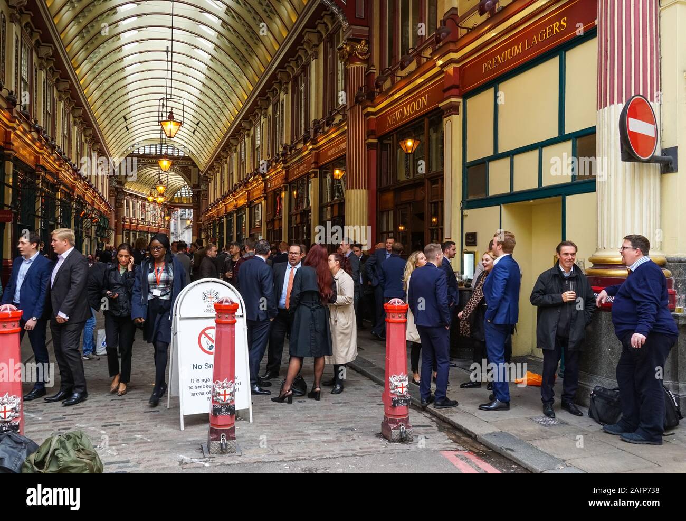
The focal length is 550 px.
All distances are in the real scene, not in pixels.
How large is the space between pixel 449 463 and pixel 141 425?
9.96ft

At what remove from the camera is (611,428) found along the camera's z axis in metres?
5.17

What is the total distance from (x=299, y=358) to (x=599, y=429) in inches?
127

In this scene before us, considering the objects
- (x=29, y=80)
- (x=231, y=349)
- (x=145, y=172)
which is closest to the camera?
(x=231, y=349)

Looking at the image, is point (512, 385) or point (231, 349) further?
point (512, 385)

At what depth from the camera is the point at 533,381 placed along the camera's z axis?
23.5 feet

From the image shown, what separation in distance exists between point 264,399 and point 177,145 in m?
54.3

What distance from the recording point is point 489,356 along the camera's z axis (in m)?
6.19

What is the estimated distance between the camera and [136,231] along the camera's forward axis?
70375 mm

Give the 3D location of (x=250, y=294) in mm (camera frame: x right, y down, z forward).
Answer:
(-1153, 417, 6875)

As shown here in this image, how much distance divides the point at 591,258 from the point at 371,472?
3.74m

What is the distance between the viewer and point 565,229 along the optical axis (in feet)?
24.6

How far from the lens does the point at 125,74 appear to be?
34.0 meters

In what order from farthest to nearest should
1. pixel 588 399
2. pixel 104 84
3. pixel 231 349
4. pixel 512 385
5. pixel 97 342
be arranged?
pixel 104 84
pixel 97 342
pixel 512 385
pixel 588 399
pixel 231 349

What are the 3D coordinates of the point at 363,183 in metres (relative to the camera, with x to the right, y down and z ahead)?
(0.55, -2.03, 14.50)

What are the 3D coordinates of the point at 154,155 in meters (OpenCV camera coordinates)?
(-20.73, -11.54, 60.88)

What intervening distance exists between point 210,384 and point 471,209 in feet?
19.7

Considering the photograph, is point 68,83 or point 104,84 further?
point 104,84

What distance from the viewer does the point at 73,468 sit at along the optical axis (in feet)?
11.6

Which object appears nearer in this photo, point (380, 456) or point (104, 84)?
point (380, 456)

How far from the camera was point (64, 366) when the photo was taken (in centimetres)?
650

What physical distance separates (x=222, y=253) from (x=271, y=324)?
25.3ft

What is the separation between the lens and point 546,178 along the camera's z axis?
26.1 ft
